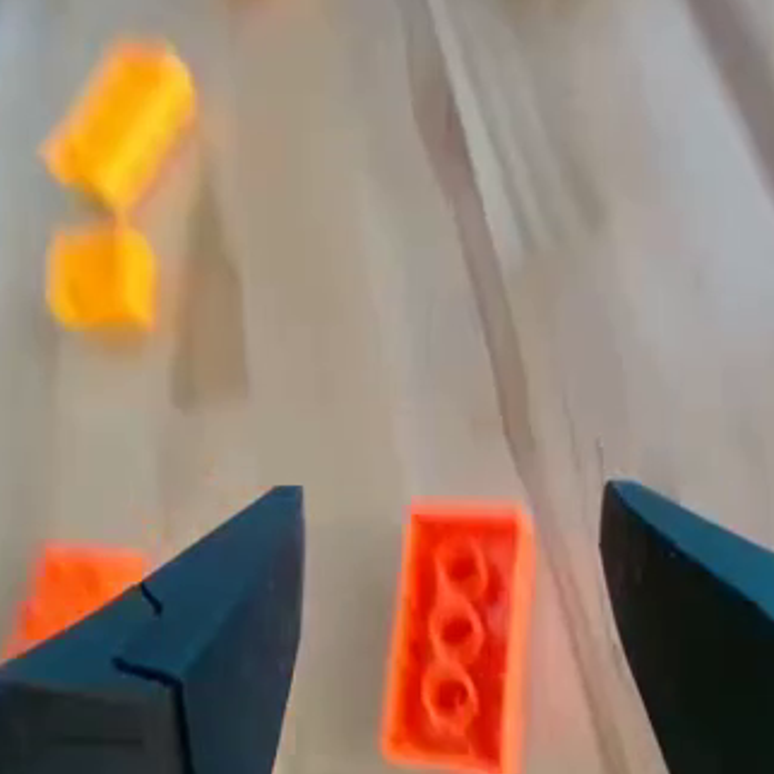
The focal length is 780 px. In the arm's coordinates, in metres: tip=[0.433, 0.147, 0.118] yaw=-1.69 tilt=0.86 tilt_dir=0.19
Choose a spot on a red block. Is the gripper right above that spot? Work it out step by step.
Red block: at (457, 635)
Where the gripper would land: (574, 631)
Error right in the picture ≈ -0.027 m
Error up in the picture ≈ -0.002 m
Picture right, in the arm's axes = (cos(yaw), sin(yaw)) = (cos(-1.69), sin(-1.69)) = (-0.119, -0.993)
Picture up, in the arm's axes = (-sin(yaw), cos(yaw)) = (0.993, -0.119)
Move = error right × picture right + error up × picture up = -0.027 × (-0.119, -0.993) + (-0.002) × (0.993, -0.119) = (0.001, 0.027) m
Goal = tip + move = (0.433, 0.147) + (0.001, 0.027) = (0.434, 0.174) m
Distance to move = √(0.001² + 0.027²) = 0.027 m
Lined up (within 0.02 m)? 0.027 ≥ 0.02, so no
